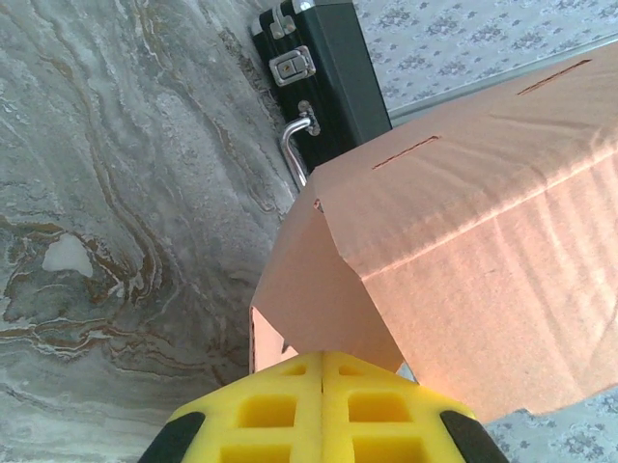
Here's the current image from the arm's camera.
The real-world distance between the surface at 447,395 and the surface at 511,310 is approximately 2.1 cm.
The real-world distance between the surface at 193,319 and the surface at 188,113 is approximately 13.7 cm.
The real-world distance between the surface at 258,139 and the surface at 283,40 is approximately 9.6 cm.
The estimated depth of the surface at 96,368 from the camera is 16.4 cm.
